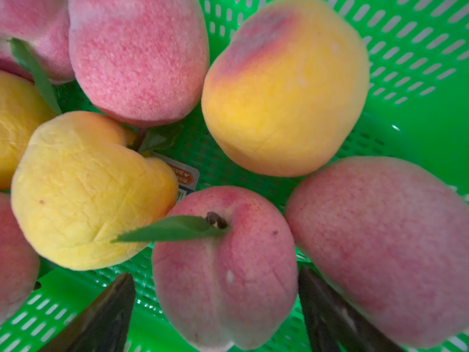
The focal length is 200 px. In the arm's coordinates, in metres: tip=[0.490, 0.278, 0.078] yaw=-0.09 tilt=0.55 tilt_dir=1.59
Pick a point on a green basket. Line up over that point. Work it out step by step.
Green basket: pixel (431, 120)
Spot straight below the gripper: (217, 283)
Gap right in the image ~ 0.131 m
Gap up in the image ~ 0.082 m
Image right, in the arm's axes = (cos(yaw), sin(yaw)) = (cos(-0.09), sin(-0.09)) = (0.996, -0.090)
Image up, in the arm's axes = (-sin(yaw), cos(yaw)) = (0.090, 0.996)
Move = gap right * image right + gap up * image up = 0.131 * (0.996, -0.090) + 0.082 * (0.090, 0.996) = (0.138, 0.070) m
New position = tip + move = (0.490, 0.278) + (0.138, 0.070) = (0.628, 0.348) m
Length of the move = sqrt(0.138**2 + 0.070**2) = 0.155 m
Lined up before moving (within 0.02 m)? 0.155 >= 0.02, so no
